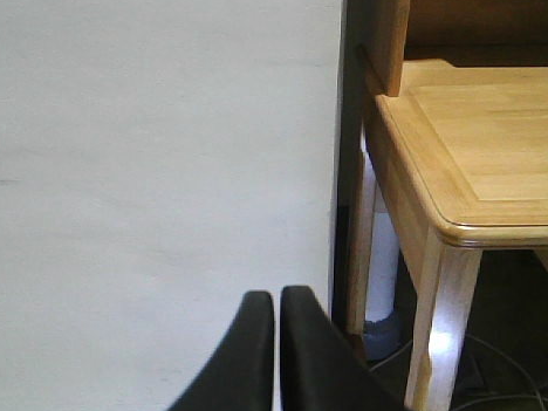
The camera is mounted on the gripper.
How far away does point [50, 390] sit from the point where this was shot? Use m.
Approximately 1.043 m.
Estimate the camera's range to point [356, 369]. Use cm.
Approximately 8.5 cm.
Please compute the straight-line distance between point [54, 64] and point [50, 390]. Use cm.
Approximately 60.7 cm.
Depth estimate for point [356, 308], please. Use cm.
Approximately 103.1 cm.
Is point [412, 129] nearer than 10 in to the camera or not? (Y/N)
N.
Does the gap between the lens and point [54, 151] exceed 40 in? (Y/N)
N.
